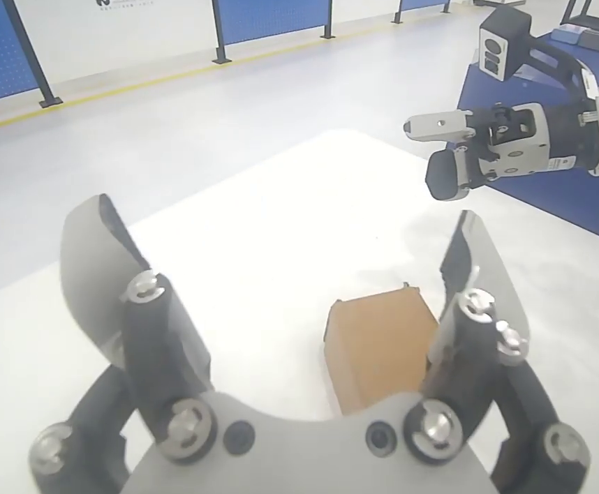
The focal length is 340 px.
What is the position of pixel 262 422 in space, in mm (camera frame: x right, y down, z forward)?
(-7, 32, 64)

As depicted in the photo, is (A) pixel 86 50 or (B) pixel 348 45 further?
(B) pixel 348 45

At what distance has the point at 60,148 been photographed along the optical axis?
1989 mm

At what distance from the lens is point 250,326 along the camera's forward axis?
0.366 metres

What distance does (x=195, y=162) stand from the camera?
6.012 ft

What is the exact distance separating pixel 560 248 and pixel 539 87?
25.8 cm

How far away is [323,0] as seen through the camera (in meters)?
3.200

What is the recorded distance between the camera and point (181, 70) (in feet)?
9.277

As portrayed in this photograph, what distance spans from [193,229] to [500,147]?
1.260 feet

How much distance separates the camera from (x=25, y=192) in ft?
5.558

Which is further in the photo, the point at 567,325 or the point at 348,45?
the point at 348,45

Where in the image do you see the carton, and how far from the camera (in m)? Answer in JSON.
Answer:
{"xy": [378, 341], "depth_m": 0.264}

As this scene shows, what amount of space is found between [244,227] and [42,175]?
190.6cm

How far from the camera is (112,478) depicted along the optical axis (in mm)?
75

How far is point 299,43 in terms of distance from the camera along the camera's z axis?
3.425 m

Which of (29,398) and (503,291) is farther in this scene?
(29,398)

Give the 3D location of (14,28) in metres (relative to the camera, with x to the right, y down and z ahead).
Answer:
(-1.924, -1.441, 2.026)

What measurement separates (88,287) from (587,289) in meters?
0.504
